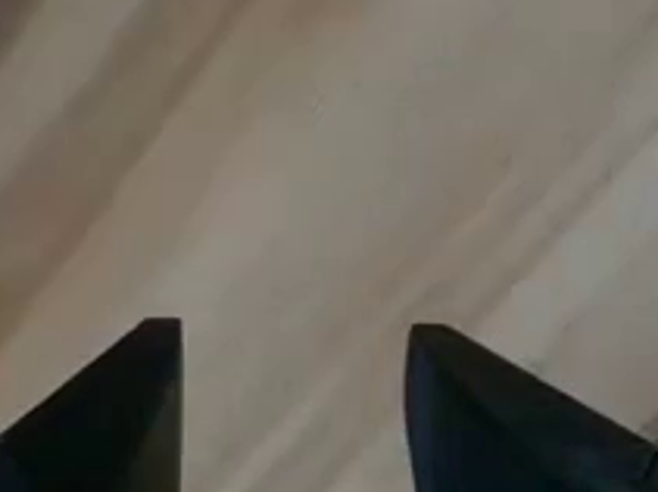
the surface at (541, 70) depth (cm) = 29
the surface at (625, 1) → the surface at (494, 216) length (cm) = 7
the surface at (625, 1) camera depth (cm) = 28
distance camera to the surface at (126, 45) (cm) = 29
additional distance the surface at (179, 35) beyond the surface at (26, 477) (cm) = 22
